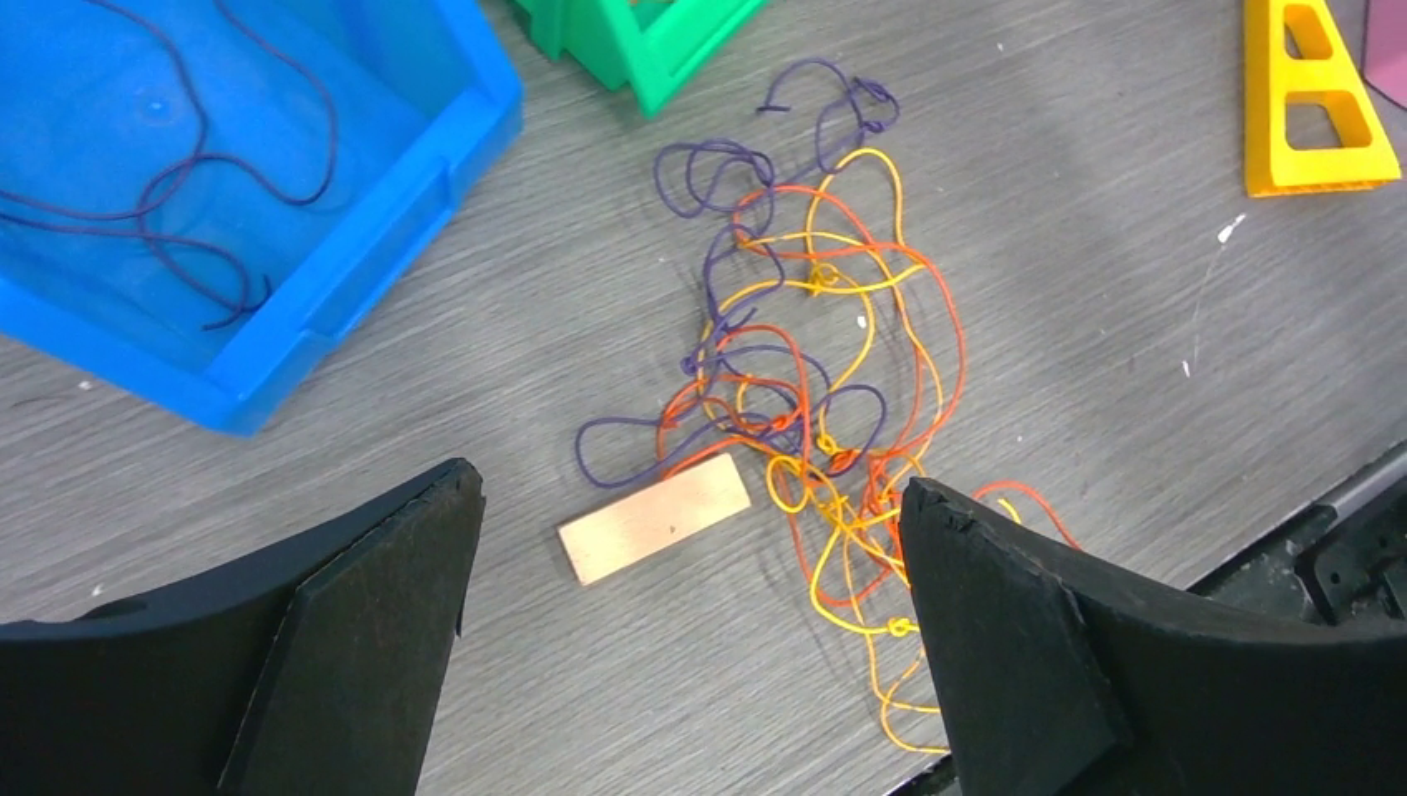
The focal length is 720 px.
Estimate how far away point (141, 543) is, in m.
0.253
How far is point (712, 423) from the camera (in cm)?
30.6
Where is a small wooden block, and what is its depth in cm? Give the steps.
Pixel: (676, 506)
Edges: (570, 556), (741, 480)
Size in pixels = √((741 − 570)² + (556 − 480)²) = 187 px
Physical size ≈ 7.4 cm
Depth = focal length × physical size ÷ size in pixels = 720 × 7.4 ÷ 187 = 28.5 cm
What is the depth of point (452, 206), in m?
0.266
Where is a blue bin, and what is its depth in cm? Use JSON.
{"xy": [100, 120], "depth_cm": 26.4}
